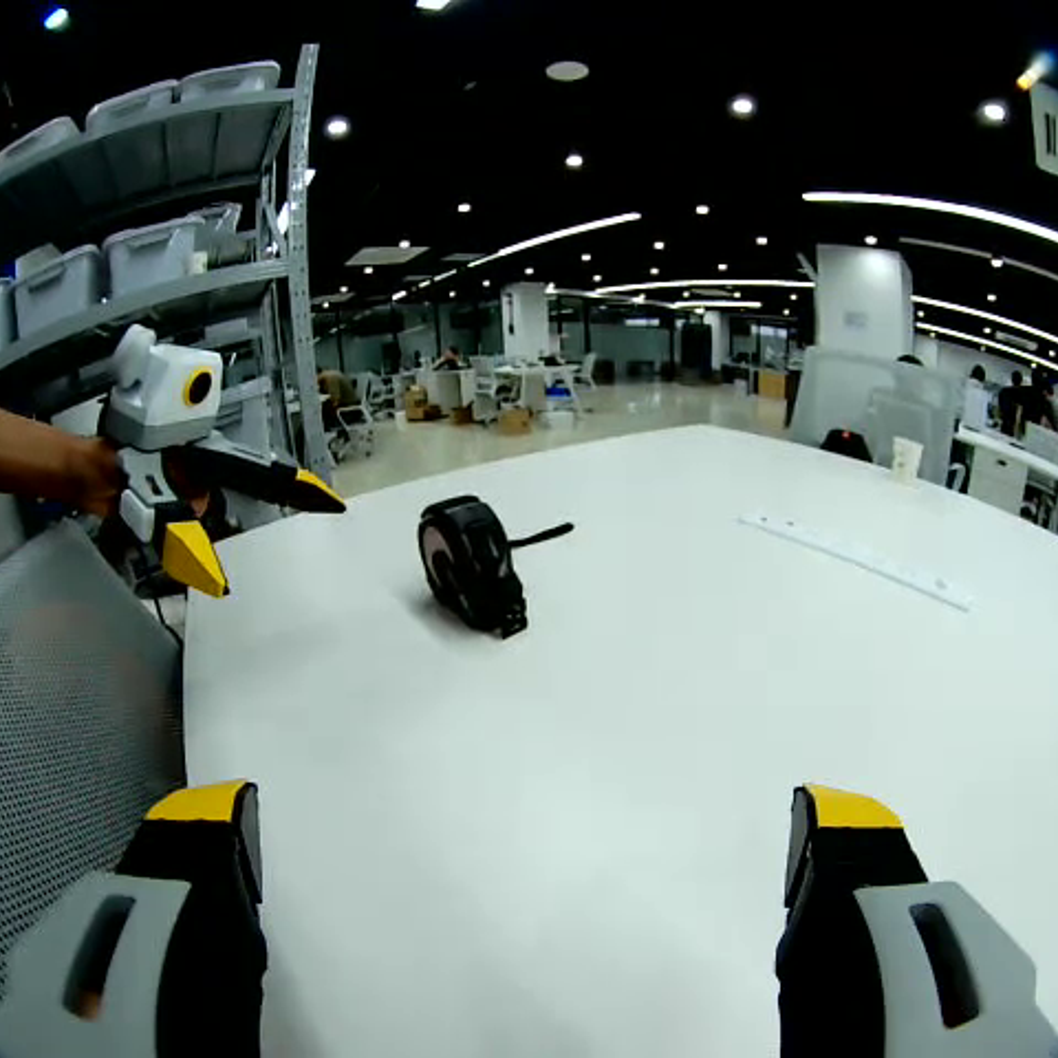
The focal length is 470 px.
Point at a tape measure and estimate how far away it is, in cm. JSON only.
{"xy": [463, 541], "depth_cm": 32.1}
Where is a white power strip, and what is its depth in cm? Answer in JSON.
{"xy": [924, 583], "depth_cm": 34.3}
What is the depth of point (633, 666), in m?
0.288
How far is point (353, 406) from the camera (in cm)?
458.8
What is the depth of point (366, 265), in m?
5.021
